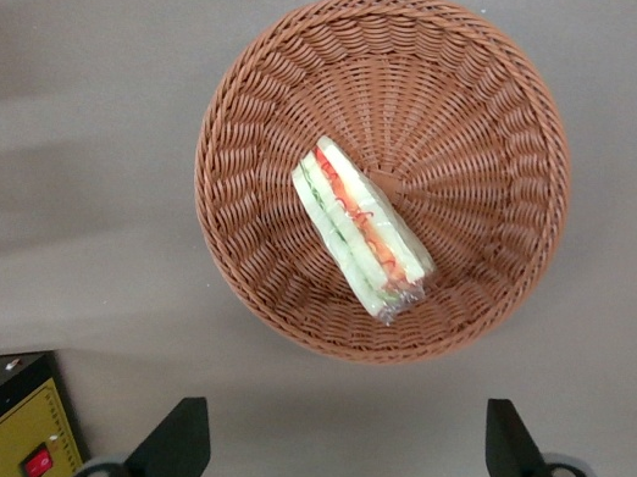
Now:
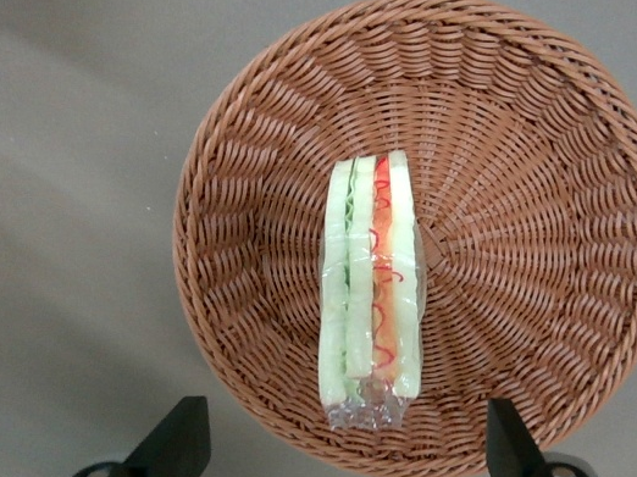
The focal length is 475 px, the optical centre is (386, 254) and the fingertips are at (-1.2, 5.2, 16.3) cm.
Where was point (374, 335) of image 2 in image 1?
[377, 258]
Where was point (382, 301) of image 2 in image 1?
[369, 235]
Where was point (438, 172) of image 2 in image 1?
[378, 123]
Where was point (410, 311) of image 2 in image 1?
[388, 229]
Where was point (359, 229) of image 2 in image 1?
[329, 203]
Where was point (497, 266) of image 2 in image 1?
[447, 181]
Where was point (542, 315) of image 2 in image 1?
[494, 206]
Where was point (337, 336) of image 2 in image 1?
[356, 273]
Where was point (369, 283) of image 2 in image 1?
[355, 231]
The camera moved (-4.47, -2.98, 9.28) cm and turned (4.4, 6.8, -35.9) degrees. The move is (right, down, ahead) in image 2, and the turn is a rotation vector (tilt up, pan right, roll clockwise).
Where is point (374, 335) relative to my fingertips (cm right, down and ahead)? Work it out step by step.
Match in image 1: (377, 258)
Lens distortion: small
Without the rotation = (377, 258) rotated by (-4.4, -6.8, 35.9) degrees = (312, 269)
Disparity in y = 269 - 335 = -66 px
Pixels from centre = 269 - 254 = 15 px
Depth = (focal length * move down - pixels from centre * move ahead) / disparity = (475 * (-2.98) - 15 * 9.28) / (-66) = (-1415.5 - 139.2) / (-66) = -1554.7 / (-66) = 23.6 cm
Right of the camera = (x - centre x) * depth / focal length = (374 - 386) * 23.6 / 475 = -0.6 cm
Down from the camera = (y - centre y) * depth / focal length = (335 - 254) * 23.6 / 475 = 4.0 cm
Offset = (right, down, depth) - fingertips = (-0.6, 4.0, 23.6) - (-1.2, 5.2, 16.3) = (0.6, -1.2, 7.3) cm
Between the fingers? no
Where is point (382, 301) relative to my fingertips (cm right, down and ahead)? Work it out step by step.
Match in image 1: (369, 235)
Lens distortion: small
Without the rotation = (369, 235) rotated by (-4.4, -6.8, 35.9) degrees = (319, 246)
Disparity in x = 319 - 382 = -63 px
Pixels from centre = 319 - 386 = -67 px
Depth = (focal length * move right - pixels from centre * move ahead) / disparity = (475 * (-4.47) - (-67) * 9.28) / (-63) = (-2123.25 - (-621.76)) / (-63) = -1501.49 / (-63) = 23.8 cm
Right of the camera = (x - centre x) * depth / focal length = (382 - 386) * 23.8 / 475 = -0.2 cm
Down from the camera = (y - centre y) * depth / focal length = (301 - 254) * 23.8 / 475 = 2.4 cm
Offset = (right, down, depth) - fingertips = (-0.2, 2.4, 23.8) - (-1.2, 5.2, 16.3) = (1.0, -2.8, 7.5) cm
Between the fingers? no
